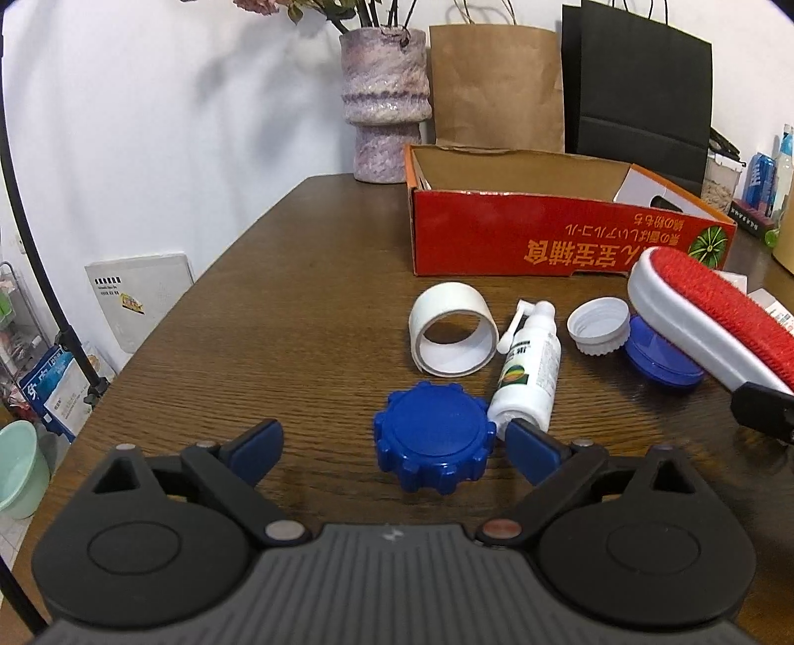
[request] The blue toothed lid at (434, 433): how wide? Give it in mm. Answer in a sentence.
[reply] The blue toothed lid at (434, 433) is approximately 51 mm in width.
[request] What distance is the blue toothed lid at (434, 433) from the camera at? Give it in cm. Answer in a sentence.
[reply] The z-distance from the camera to the blue toothed lid at (434, 433) is 14.8 cm.
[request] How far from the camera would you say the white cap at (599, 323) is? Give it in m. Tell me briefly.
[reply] The depth of the white cap at (599, 323) is 0.197 m.
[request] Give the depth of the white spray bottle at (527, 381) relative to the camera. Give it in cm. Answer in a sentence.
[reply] The white spray bottle at (527, 381) is at a depth of 15.4 cm.
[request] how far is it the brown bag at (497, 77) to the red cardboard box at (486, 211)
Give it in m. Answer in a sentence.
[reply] The distance from the brown bag at (497, 77) to the red cardboard box at (486, 211) is 0.366 m.
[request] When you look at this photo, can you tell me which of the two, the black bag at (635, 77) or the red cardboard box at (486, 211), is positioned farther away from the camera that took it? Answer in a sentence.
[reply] In this photo, of the black bag at (635, 77) and the red cardboard box at (486, 211), the more distant one is the black bag.
